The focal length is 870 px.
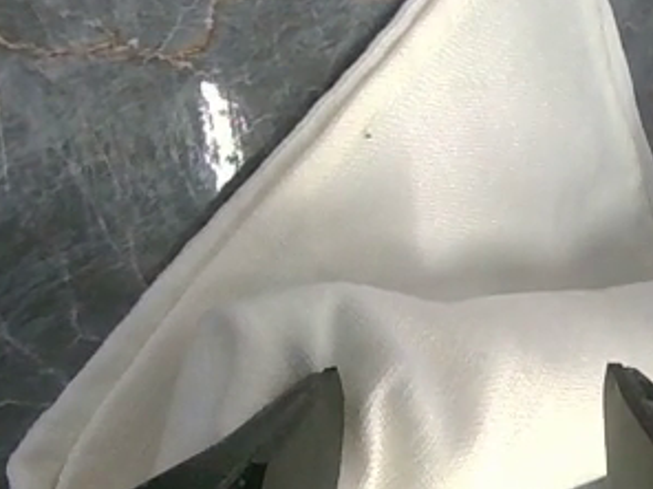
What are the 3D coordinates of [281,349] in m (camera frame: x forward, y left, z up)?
(0.155, 0.008, -0.018)

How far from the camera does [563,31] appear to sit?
219 millimetres

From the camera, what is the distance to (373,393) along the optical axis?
15.7 centimetres

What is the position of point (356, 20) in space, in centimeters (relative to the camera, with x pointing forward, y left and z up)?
(17.0, -0.6, 4.3)

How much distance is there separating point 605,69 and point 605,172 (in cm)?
2.9

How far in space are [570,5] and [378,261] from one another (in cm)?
9.0

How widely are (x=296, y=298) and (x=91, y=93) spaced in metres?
0.05

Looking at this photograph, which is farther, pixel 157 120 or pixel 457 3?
pixel 457 3

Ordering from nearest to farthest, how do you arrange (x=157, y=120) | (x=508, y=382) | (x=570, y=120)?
(x=157, y=120)
(x=508, y=382)
(x=570, y=120)

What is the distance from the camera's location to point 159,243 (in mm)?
149

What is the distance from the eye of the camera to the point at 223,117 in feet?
0.50

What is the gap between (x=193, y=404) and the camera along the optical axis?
0.500 feet

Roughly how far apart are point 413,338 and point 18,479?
70mm

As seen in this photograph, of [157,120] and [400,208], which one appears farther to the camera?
[400,208]

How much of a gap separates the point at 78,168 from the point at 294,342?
0.05 m

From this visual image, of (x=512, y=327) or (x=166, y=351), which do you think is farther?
(x=512, y=327)

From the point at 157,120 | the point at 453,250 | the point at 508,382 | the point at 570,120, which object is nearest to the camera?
the point at 157,120

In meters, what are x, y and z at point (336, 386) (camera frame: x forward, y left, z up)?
(0.149, -0.002, -0.024)

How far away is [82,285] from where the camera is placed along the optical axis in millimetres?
141

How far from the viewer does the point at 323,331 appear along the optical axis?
15.9 centimetres

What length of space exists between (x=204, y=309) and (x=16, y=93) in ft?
0.16

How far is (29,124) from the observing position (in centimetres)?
13.1

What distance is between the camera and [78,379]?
0.14m
